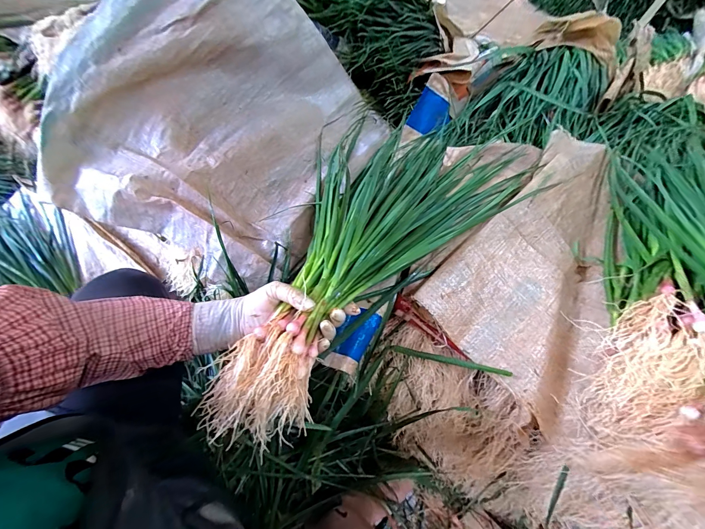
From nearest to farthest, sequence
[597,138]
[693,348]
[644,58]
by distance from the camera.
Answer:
[693,348], [597,138], [644,58]

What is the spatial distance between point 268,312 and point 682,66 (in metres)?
2.67

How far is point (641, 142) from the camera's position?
659mm

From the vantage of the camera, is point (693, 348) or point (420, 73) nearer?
point (693, 348)

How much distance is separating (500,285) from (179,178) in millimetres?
564

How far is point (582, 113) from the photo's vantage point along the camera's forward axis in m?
0.69

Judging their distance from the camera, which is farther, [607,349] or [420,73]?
[420,73]

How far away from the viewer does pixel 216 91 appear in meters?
0.60

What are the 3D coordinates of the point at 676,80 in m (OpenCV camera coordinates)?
(1.827, -1.038, 1.715)

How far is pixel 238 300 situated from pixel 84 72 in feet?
1.58

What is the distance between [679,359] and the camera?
33.4cm

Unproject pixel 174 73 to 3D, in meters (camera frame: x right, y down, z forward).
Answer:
(-0.323, -0.345, 0.552)

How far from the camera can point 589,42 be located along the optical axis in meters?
0.83

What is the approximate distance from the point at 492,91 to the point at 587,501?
822 millimetres

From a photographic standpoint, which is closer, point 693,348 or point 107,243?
point 693,348

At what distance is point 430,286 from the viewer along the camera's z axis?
0.44 metres

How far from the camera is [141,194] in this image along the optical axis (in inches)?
21.03

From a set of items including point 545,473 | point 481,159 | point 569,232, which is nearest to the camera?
point 545,473

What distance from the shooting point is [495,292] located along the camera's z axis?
462mm

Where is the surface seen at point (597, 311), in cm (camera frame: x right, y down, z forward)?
(38.1, 7.2, 47.2)

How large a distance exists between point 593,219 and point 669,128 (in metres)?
0.36

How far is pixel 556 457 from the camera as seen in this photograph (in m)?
0.42

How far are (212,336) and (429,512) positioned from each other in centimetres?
61.6
